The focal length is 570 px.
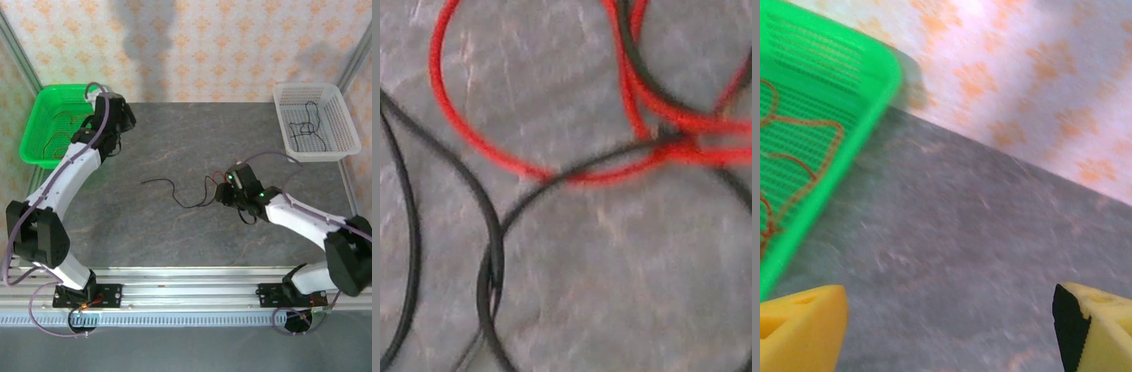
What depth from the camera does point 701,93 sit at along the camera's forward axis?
0.538 ft

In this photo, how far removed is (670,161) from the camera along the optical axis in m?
0.16

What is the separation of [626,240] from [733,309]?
33 millimetres

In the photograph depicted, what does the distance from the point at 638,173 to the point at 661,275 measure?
0.096ft

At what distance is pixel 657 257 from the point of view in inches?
6.27

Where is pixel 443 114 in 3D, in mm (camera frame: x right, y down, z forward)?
(-40, -23, 184)

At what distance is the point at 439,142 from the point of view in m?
0.18

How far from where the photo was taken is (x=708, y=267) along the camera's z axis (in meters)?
0.15

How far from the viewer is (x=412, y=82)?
190 mm

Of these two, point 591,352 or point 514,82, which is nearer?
point 591,352

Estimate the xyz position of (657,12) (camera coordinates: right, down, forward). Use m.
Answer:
(0.025, -0.049, 0.172)

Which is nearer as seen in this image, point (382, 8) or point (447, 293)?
point (447, 293)

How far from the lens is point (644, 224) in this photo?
0.16m

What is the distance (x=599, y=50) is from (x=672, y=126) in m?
0.03

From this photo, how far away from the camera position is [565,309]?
0.535 feet

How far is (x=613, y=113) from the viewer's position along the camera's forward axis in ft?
0.56

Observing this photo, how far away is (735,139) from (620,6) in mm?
50

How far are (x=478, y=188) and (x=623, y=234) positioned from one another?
0.05 meters

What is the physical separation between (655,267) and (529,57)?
74mm

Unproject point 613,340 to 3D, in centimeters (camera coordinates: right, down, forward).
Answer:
(1.3, 4.3, 15.8)
